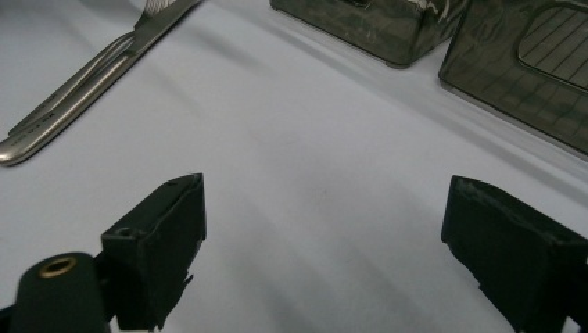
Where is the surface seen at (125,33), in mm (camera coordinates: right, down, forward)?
(-140, -110, 249)

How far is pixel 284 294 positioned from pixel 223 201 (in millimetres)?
54

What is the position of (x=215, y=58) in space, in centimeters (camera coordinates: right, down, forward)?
(-5.9, -8.2, 22.9)

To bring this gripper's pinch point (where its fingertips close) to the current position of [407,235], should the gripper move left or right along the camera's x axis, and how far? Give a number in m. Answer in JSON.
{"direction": "right", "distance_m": 0.041}

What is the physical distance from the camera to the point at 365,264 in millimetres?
126

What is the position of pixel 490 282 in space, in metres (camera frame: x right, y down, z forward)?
(0.050, 0.030, 0.076)

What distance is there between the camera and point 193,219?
8.2 cm

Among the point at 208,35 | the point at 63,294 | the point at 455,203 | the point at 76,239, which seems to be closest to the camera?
the point at 63,294

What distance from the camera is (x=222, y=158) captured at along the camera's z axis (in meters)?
0.166

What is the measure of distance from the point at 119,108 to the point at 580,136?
0.265 m

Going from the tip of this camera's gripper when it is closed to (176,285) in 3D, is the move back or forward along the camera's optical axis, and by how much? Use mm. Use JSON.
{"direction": "back", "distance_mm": 39}

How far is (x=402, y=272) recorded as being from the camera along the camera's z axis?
4.82 inches

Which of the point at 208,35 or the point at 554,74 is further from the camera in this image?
the point at 208,35

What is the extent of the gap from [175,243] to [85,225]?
10.1cm

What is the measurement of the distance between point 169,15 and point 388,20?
0.185m

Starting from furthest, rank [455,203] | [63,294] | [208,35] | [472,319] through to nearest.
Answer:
[208,35]
[472,319]
[455,203]
[63,294]

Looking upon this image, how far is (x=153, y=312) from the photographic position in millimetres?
62

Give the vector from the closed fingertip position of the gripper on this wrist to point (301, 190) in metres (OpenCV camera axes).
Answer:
(-0.005, 0.006, 0.038)

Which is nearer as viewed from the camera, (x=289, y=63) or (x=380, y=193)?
(x=380, y=193)

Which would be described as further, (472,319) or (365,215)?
(365,215)

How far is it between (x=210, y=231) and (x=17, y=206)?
10.3 centimetres

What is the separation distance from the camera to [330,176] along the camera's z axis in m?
0.155

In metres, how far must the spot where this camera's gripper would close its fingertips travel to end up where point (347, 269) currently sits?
0.040

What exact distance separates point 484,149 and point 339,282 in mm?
110

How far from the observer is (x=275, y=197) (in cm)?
14.8

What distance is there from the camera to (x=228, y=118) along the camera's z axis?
18.6cm

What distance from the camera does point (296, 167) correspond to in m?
0.160
